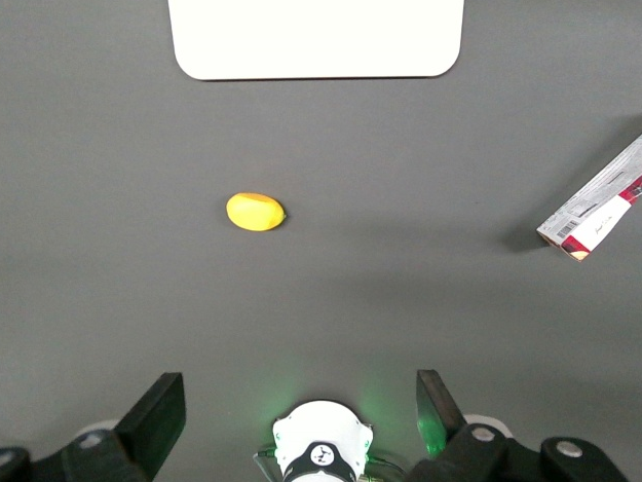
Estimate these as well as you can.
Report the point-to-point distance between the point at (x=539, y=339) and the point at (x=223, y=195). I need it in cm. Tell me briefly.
Around 55.3 centimetres, point to point.

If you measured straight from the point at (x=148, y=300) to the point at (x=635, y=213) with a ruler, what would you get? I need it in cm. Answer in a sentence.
I get 75.9 centimetres.

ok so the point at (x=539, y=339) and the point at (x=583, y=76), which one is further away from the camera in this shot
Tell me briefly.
Probably the point at (x=539, y=339).

